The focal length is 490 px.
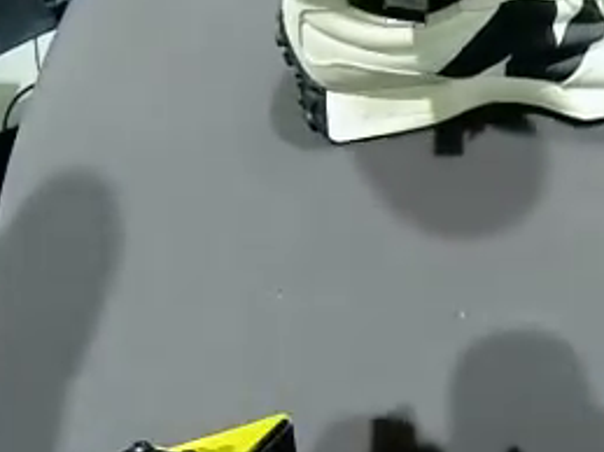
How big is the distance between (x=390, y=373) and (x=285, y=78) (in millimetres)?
207

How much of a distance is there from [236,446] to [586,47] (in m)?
0.260

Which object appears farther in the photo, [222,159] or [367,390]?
[222,159]

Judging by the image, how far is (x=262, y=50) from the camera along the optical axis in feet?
1.148

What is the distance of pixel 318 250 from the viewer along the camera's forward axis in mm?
276

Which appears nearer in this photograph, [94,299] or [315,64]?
[315,64]

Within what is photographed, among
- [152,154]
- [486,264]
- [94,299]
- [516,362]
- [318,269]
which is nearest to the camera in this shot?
[516,362]

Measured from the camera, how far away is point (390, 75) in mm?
248

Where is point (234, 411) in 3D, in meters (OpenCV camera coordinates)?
(-0.041, 0.097, 0.254)

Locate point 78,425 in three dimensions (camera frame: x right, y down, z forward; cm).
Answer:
(-15.2, 11.7, 27.4)

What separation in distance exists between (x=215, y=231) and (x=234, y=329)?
0.061 m

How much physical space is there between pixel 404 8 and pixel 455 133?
12.9 cm

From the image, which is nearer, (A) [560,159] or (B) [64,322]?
(A) [560,159]

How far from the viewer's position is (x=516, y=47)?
22.9cm

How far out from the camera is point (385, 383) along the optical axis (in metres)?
0.239

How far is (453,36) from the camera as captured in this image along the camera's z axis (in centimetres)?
22.4

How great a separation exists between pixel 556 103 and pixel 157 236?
10.18 inches

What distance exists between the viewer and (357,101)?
27.6cm

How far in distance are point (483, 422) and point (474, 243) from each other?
97 mm

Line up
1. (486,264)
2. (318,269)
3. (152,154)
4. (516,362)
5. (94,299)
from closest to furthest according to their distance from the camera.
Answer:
(516,362) < (486,264) < (318,269) < (94,299) < (152,154)

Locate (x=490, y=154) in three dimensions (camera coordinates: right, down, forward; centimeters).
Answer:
(10.9, -4.3, 27.3)

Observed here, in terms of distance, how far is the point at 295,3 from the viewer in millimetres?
235

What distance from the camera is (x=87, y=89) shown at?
0.386 metres
